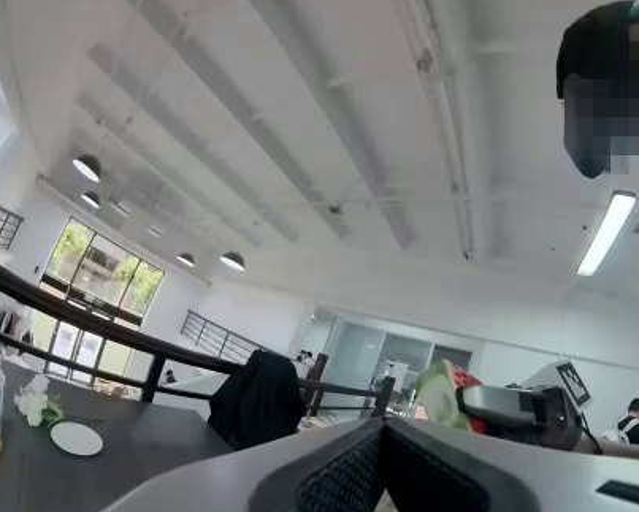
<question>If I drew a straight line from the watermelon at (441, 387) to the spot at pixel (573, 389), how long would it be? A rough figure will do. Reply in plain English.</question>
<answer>Looks like 17 cm.</answer>
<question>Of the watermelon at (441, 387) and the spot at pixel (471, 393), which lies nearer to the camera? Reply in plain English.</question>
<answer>The spot at pixel (471, 393) is closer to the camera.</answer>
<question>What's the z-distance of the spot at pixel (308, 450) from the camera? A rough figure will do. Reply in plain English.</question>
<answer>Close to 7 cm.</answer>
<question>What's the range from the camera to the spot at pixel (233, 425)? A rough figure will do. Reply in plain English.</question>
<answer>Its depth is about 85 cm.</answer>
